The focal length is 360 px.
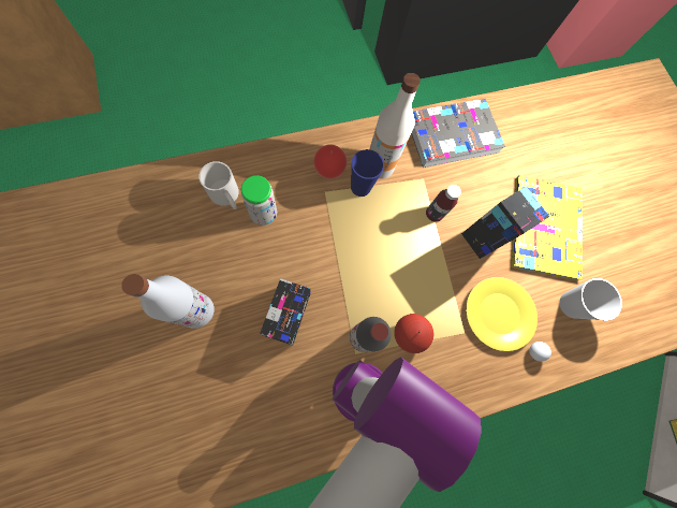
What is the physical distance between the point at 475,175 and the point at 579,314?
0.41 m

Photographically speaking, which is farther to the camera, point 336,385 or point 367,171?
point 367,171

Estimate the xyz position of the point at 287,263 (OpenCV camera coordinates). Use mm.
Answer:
(-119, 22, 843)

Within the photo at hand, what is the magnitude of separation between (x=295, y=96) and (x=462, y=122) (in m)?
1.00

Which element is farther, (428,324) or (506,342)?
(506,342)

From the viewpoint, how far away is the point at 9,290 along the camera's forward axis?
0.78 meters

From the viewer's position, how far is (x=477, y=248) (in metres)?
0.87

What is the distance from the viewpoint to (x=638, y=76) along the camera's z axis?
42.65 inches

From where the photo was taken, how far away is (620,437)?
1398mm

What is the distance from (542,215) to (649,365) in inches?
50.52

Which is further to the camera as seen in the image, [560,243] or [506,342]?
[560,243]

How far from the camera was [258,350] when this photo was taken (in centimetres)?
78.6

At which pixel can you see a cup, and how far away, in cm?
[594, 300], 84.4 cm

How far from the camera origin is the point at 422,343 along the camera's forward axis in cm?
74.5

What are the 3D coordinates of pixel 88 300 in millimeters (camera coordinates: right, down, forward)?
(-542, 100, 787)

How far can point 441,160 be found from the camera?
0.93 metres

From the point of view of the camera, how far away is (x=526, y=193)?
0.72 metres

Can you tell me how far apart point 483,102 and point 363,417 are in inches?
35.78

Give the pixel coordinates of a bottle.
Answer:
[395,126]
